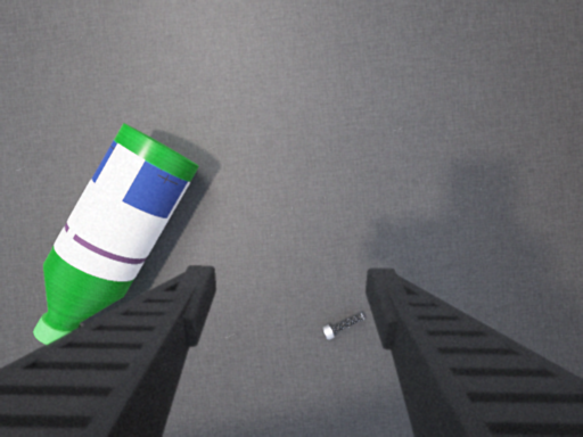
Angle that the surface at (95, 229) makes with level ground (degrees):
0
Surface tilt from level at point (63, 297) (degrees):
29
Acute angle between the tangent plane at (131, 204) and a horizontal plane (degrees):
23
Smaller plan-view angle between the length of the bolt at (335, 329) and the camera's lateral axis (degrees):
25
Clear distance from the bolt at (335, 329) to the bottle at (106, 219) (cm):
16
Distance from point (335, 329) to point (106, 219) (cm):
21
